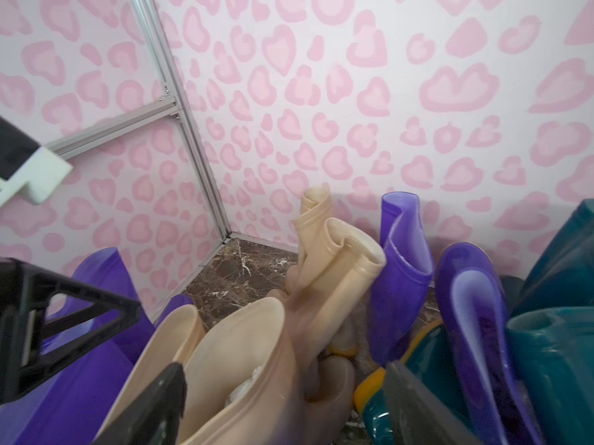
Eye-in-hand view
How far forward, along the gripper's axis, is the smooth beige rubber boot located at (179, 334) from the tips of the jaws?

Around 134 mm to go.

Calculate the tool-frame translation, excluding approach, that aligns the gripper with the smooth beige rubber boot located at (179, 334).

You'd move 111 mm left and 126 mm down.

